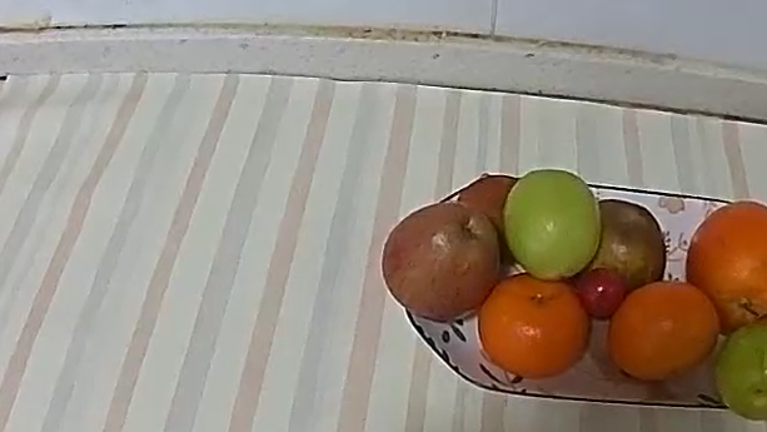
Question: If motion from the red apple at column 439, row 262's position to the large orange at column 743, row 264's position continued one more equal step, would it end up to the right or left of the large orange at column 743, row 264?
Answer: right

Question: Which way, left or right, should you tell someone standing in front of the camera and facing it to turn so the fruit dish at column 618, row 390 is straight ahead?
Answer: left

